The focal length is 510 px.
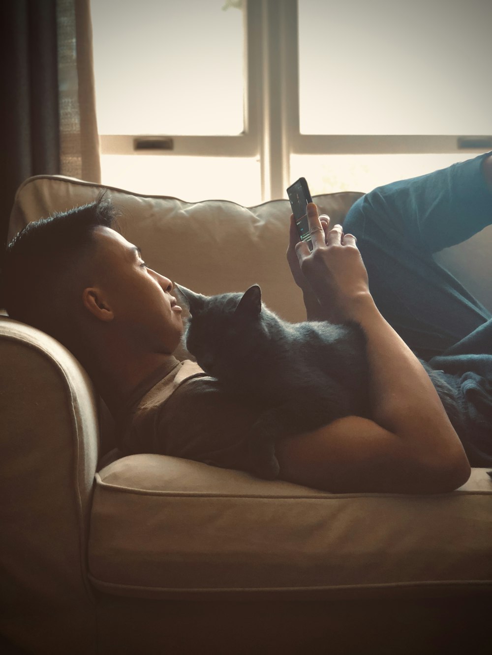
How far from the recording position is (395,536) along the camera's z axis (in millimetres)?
736

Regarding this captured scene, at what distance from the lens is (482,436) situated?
906 mm

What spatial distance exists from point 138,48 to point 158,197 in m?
1.18

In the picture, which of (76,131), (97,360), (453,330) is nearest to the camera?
(97,360)

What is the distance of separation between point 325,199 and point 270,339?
2.64ft

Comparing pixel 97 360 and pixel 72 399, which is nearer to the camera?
pixel 72 399

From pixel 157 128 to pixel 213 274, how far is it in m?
1.22

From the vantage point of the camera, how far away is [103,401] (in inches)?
44.3

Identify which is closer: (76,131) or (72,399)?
(72,399)

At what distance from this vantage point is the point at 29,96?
1.89 metres

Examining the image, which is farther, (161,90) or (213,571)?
(161,90)

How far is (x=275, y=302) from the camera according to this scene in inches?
53.6

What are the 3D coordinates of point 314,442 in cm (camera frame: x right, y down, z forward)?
(11, 18, 78)

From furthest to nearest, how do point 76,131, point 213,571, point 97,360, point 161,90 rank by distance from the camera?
point 161,90 → point 76,131 → point 97,360 → point 213,571

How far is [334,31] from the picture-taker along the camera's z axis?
2.41 m

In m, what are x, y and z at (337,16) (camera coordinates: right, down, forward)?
(0.44, -1.48, 2.41)

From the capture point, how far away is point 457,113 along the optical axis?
2488 millimetres

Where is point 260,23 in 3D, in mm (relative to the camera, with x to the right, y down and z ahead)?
(66, -1393, 2322)

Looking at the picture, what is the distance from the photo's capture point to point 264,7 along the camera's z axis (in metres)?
2.32

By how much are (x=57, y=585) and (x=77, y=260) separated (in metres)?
0.56

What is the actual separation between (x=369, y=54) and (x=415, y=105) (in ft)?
1.07

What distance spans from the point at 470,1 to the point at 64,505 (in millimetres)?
2949

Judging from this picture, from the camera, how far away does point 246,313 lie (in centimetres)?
86
